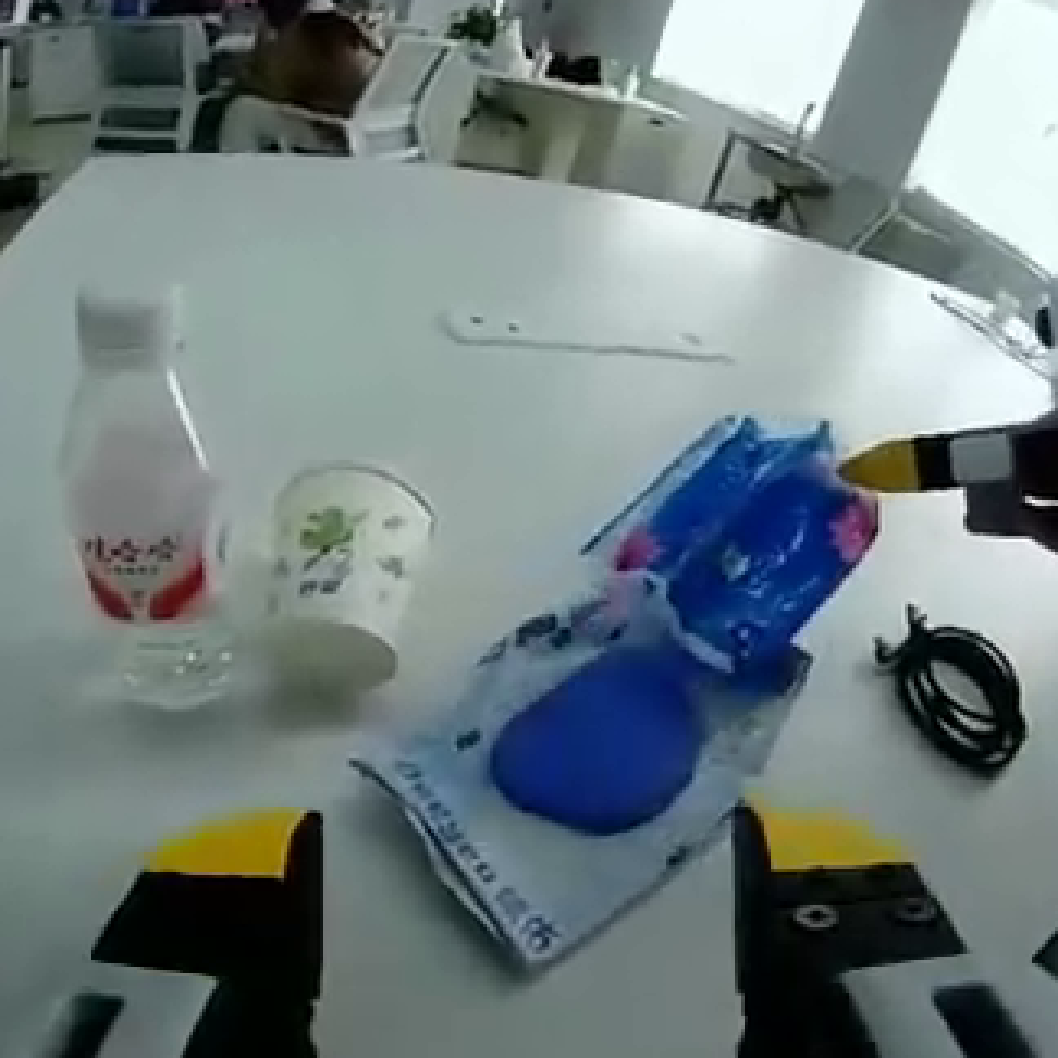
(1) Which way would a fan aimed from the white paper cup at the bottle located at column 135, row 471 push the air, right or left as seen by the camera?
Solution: Left.
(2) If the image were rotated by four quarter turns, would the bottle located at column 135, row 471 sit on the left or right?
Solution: Left.
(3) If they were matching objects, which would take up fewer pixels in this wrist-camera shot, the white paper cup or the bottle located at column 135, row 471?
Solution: The white paper cup.
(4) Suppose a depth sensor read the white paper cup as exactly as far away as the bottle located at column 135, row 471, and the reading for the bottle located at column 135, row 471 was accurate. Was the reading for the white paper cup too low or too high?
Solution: Too low.
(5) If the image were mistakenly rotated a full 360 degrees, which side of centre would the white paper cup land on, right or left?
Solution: Left.
